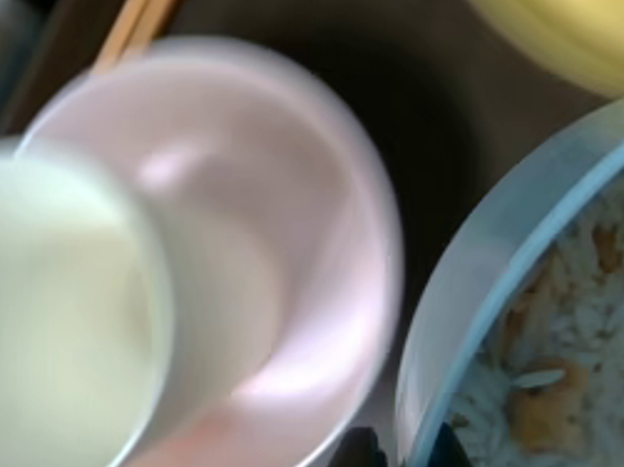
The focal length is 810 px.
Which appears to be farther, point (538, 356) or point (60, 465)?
point (60, 465)

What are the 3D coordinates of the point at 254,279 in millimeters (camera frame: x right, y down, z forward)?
(-17, 14, 252)

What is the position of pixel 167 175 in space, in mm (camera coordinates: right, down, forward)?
(-45, -19, 260)

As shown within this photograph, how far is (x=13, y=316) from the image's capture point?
0.182 meters

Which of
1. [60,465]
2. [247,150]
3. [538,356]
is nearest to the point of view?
[538,356]

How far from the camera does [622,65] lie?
0.689 feet

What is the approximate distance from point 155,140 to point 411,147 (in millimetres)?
77

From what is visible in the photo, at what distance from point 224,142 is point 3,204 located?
86mm

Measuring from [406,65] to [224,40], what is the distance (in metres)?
0.061

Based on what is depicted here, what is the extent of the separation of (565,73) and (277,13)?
9.3cm

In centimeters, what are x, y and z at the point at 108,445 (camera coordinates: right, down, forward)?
(-4.3, 4.5, 17.8)

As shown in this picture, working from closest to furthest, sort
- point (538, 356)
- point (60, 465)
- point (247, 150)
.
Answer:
point (538, 356) < point (60, 465) < point (247, 150)

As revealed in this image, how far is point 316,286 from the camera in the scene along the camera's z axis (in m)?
0.246

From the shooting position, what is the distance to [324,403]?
0.231 meters

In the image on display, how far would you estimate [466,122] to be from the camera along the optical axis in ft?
0.774

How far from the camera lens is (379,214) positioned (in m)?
0.232

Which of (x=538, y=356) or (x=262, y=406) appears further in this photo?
(x=262, y=406)

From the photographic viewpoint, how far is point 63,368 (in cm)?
18.1

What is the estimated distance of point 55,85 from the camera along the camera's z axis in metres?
0.273

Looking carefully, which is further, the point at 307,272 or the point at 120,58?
the point at 120,58

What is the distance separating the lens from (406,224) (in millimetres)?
241

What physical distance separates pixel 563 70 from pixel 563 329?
13.1 cm

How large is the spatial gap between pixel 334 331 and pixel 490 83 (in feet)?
0.284
